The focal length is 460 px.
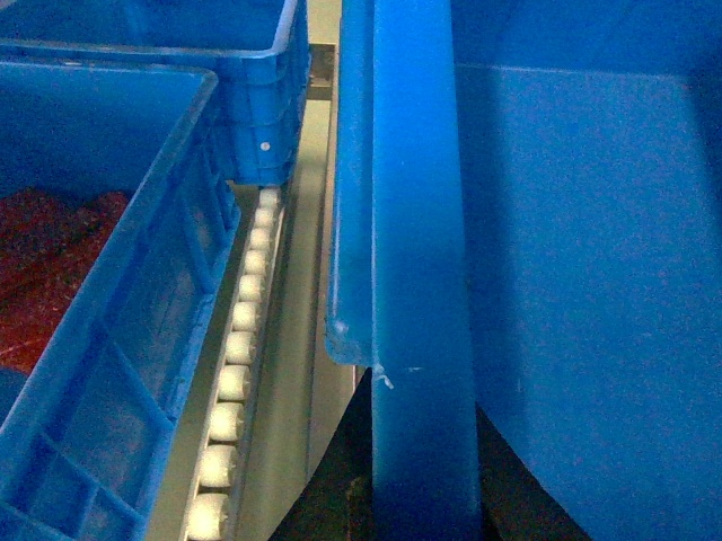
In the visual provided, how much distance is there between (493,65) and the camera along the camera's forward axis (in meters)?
0.29

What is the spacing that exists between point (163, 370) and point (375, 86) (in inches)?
12.93

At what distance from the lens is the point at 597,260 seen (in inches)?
10.12

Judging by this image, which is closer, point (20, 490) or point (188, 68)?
point (20, 490)

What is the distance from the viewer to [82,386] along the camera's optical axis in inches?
9.21

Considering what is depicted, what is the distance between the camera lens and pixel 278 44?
1.550 ft

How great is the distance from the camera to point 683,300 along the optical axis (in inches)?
9.99

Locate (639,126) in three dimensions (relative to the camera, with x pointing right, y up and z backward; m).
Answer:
(0.169, 0.098, -0.287)

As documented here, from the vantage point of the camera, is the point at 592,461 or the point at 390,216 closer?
the point at 390,216

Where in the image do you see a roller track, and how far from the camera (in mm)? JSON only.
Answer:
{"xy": [231, 373], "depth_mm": 407}

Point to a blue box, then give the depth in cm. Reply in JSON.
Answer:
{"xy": [114, 293], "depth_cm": 26.2}

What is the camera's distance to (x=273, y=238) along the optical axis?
54.2 cm

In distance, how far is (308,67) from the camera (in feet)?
2.36

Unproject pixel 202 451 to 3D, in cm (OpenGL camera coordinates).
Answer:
(-13.6, -13.7, -36.3)

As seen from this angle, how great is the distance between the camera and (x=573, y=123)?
11.19 inches

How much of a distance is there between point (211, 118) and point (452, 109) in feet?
1.29

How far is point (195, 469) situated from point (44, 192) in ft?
1.27

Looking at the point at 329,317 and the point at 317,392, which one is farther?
the point at 317,392

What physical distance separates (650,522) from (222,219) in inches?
17.49
